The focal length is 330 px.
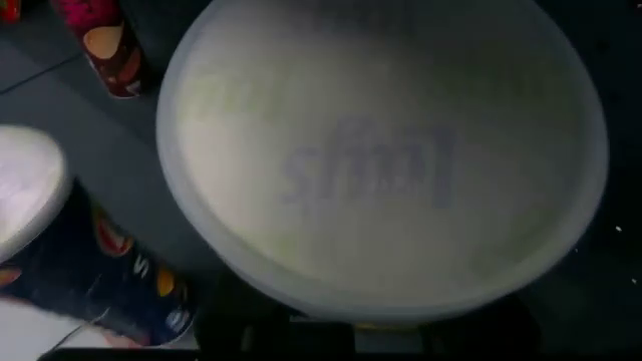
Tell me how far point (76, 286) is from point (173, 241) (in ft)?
0.610

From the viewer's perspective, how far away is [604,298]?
0.317 metres

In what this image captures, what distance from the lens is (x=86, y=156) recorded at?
1.281ft

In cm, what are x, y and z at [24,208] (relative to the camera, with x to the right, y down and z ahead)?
(-10.4, 0.9, 11.4)

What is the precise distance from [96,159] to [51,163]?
0.309m

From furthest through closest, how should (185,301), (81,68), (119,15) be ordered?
(81,68) → (119,15) → (185,301)

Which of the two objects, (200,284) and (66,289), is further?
(200,284)

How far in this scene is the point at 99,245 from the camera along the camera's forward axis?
0.154m

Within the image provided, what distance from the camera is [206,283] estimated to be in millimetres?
307

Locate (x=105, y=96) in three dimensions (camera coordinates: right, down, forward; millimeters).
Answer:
(-298, -117, 452)

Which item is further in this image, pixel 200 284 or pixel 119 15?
pixel 119 15

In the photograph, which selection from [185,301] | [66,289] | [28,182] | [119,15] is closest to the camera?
[28,182]

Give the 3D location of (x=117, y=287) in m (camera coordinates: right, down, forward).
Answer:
(-0.110, 0.057, 0.177)

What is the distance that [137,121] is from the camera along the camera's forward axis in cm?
42.4

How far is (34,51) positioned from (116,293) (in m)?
0.537

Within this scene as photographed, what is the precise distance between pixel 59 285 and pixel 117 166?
280 mm

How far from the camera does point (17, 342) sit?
298mm

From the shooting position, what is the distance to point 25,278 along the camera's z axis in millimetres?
124

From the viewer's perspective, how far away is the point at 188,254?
32.3 centimetres

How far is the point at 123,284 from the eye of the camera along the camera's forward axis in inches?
7.14

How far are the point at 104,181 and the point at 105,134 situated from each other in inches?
2.97

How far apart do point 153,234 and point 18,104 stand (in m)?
0.300

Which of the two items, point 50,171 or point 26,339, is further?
point 26,339
